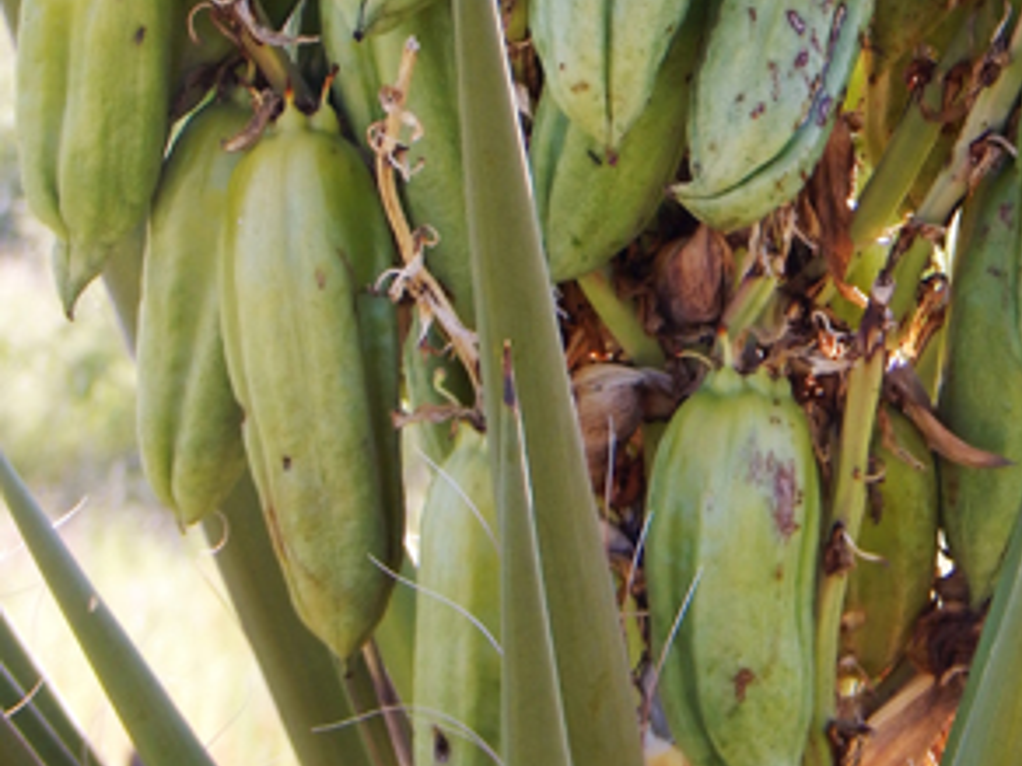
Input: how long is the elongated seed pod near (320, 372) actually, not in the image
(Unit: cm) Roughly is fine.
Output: 13 cm
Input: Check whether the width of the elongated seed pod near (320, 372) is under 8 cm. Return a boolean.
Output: true
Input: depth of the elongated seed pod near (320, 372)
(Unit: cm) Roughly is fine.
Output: 77 cm
